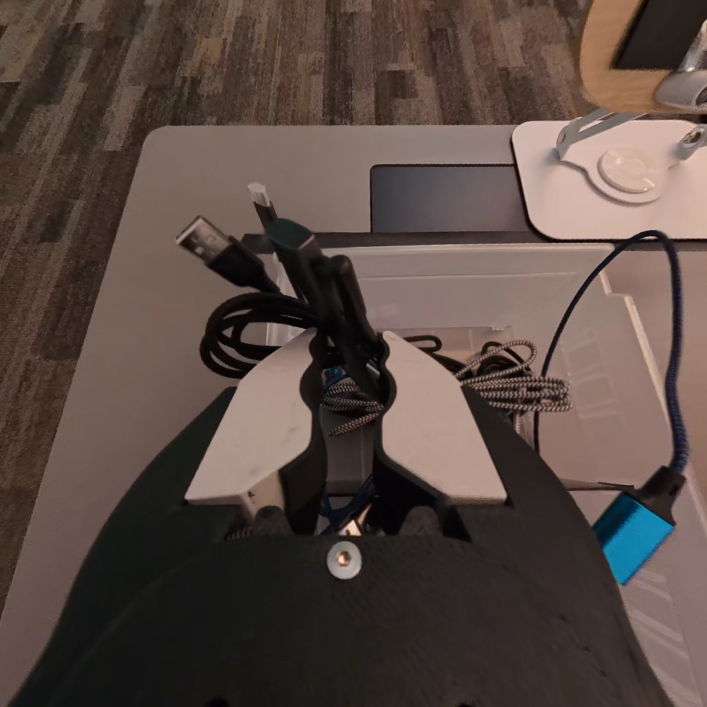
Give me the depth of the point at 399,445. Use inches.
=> around 2.9 inches
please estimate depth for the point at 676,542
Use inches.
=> around 5.8 inches
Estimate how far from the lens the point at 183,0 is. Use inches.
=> around 68.0 inches
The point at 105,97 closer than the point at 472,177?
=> no
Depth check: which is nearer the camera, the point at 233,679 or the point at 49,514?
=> the point at 233,679
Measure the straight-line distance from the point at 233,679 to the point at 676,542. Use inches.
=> around 8.4 inches
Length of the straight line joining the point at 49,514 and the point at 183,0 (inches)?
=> around 108.2 inches
